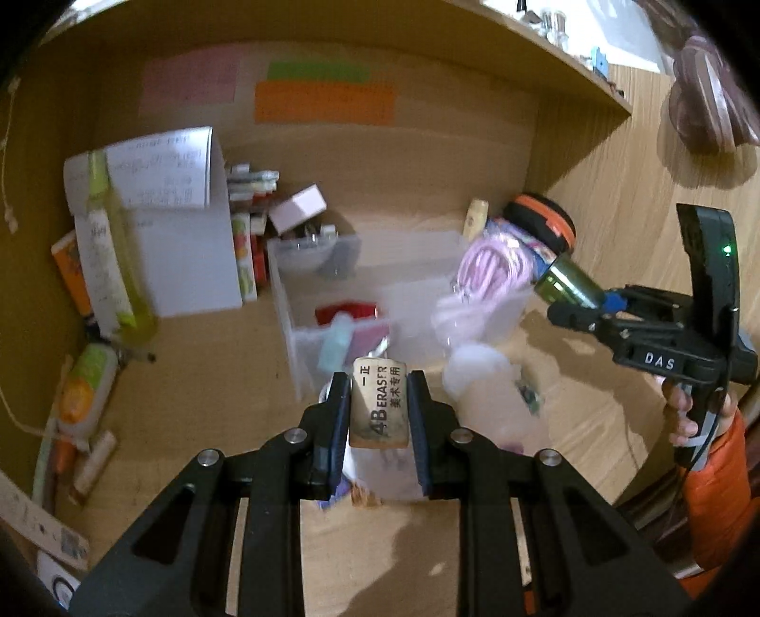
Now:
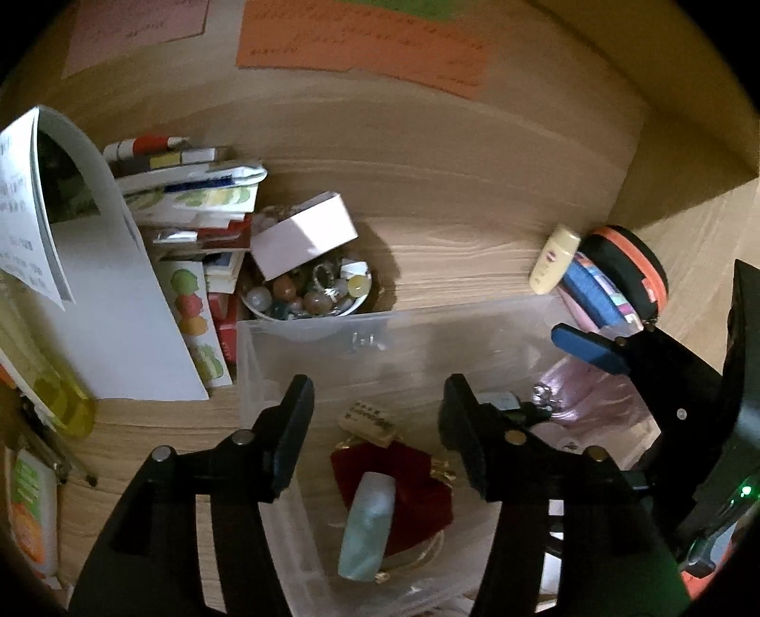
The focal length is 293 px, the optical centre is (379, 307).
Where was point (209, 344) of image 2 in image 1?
[248, 267]
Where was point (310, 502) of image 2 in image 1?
hidden
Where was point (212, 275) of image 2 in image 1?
[253, 223]
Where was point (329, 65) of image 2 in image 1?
[304, 118]
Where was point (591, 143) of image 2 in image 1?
[489, 136]
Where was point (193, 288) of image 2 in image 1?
[242, 230]
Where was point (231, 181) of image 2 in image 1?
[261, 179]
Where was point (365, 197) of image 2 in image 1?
[332, 193]
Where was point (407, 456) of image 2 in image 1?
[361, 310]
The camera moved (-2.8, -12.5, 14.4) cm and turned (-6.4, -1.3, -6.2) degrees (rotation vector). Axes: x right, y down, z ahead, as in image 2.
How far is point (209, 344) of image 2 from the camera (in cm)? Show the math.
In image 1: (248, 267)
Lens distortion: too large to triangulate
Depth by eye ≈ 17.1 cm
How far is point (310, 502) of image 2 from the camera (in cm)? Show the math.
In image 1: hidden, so can't triangulate
Depth by eye ≈ 15.1 cm
